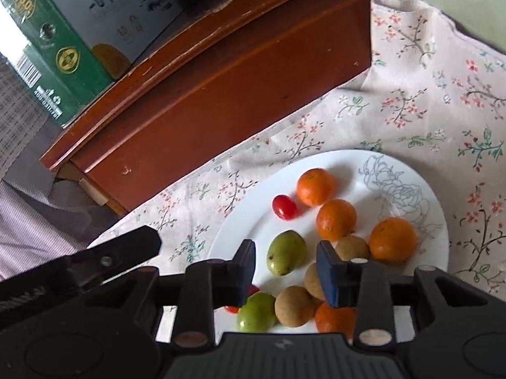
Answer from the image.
Question: Which object has less sideways clearance from the picture's left border, the green fruit at pixel (x=288, y=250) or the small orange at pixel (x=392, y=241)?
a. the small orange b. the green fruit
Answer: b

Question: Measuring each object's horizontal distance from the right edge of the image, which is farther, the green fruit at pixel (x=288, y=250) or the small orange at pixel (x=392, y=241)?
a. the small orange b. the green fruit
Answer: b

